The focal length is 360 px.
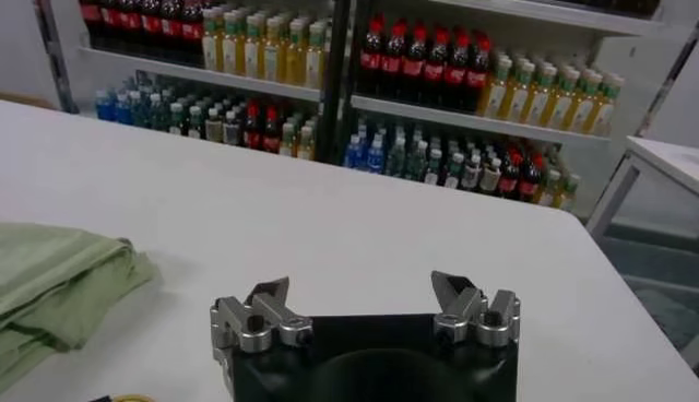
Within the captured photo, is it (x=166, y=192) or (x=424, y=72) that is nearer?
(x=166, y=192)

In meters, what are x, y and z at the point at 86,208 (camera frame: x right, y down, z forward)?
(-0.311, 0.006, 0.413)

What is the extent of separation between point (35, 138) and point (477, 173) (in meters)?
1.207

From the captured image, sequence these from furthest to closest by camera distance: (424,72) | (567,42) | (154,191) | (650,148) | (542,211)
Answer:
(567,42), (424,72), (650,148), (542,211), (154,191)

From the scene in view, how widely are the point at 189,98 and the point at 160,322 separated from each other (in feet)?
4.375

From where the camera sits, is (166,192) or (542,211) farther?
(542,211)

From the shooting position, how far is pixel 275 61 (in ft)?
4.034

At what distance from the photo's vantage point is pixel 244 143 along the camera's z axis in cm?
139.0

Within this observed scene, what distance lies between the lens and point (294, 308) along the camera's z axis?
1.101 ft

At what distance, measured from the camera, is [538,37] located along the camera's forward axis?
54.77 inches

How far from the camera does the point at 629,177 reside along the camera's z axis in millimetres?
1051

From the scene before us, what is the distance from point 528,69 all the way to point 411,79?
14.67 inches

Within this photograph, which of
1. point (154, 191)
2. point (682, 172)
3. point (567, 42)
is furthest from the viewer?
point (567, 42)

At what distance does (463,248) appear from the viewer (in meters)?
0.449

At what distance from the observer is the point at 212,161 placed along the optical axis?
538 millimetres

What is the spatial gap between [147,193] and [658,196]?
8.032 feet

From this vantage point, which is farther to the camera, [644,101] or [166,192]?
[644,101]

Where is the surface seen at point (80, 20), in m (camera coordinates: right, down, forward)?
(-0.973, -0.650, 1.265)

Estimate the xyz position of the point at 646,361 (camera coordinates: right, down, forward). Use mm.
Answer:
(282, 152, 342)

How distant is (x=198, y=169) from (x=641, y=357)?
0.566m

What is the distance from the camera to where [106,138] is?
55.3cm

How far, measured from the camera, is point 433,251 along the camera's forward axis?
1.432ft

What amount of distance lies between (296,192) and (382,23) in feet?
2.938
